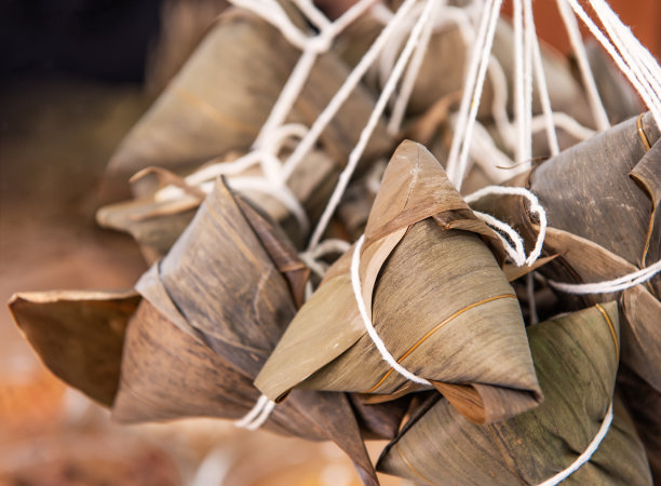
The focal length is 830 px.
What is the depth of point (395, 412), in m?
0.272
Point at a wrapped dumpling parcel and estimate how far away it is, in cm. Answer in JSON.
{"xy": [415, 306], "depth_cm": 23.1}
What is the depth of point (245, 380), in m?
0.283
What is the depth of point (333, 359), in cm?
24.3
